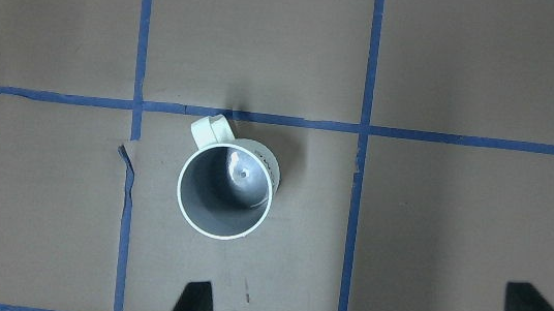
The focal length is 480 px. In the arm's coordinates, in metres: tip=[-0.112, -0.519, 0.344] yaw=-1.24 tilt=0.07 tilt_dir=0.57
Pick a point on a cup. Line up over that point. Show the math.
Cup: at (228, 179)
Spot straight below the gripper: (335, 163)
Offset right in the picture ~ -0.113 m
Offset up in the picture ~ -0.016 m
Picture right, in the arm's axes = (cos(yaw), sin(yaw)) = (cos(-1.24), sin(-1.24)) = (0.325, -0.946)
Picture up, in the arm's axes = (-sin(yaw), cos(yaw)) = (0.946, 0.325)
Move = offset right * picture right + offset up * picture up = -0.113 * (0.325, -0.946) + (-0.016) * (0.946, 0.325) = (-0.052, 0.102) m
New position = tip + move = (-0.112, -0.519) + (-0.052, 0.102) = (-0.164, -0.417) m
Distance to move = sqrt((-0.052)**2 + 0.102**2) = 0.114 m
Lined up before moving (within 0.02 m)? 0.114 >= 0.02, so no
